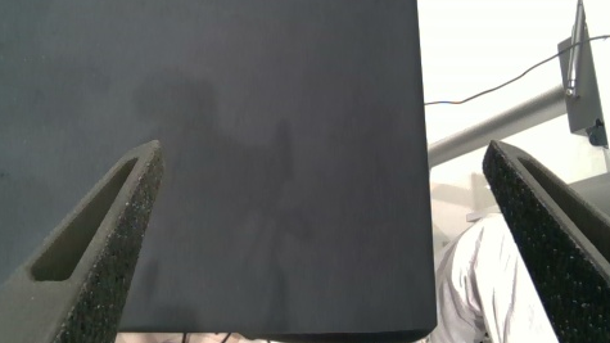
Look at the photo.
The camera depth at point [180, 215] is 328 mm.
The camera depth at point [369, 162] is 405 mm.
The camera depth at point [215, 67] is 368 mm.
The camera depth at point [57, 31] is 325 mm.
